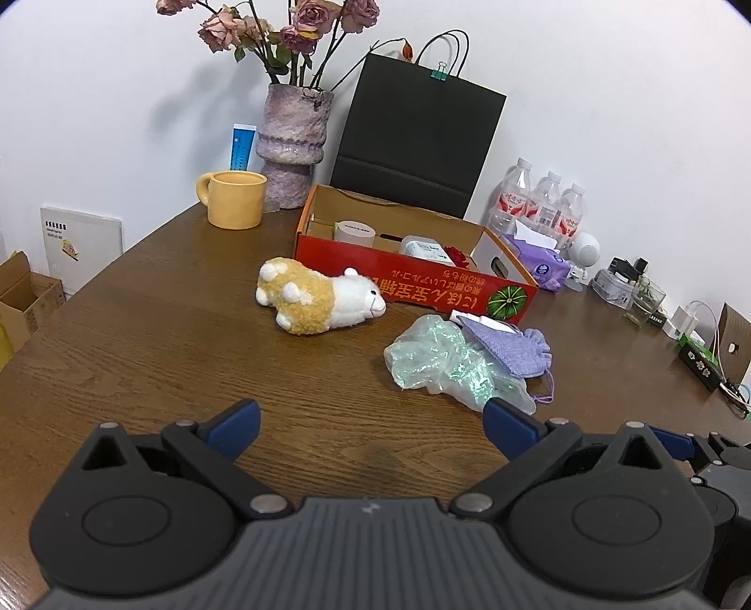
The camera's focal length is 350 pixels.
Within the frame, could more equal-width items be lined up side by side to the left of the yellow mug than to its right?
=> No
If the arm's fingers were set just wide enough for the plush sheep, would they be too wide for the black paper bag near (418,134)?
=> No
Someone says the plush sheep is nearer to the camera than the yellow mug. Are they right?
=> Yes
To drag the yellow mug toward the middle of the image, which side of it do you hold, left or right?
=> Right
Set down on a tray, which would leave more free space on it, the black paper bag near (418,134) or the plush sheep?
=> The plush sheep
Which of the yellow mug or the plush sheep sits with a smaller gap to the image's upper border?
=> The yellow mug
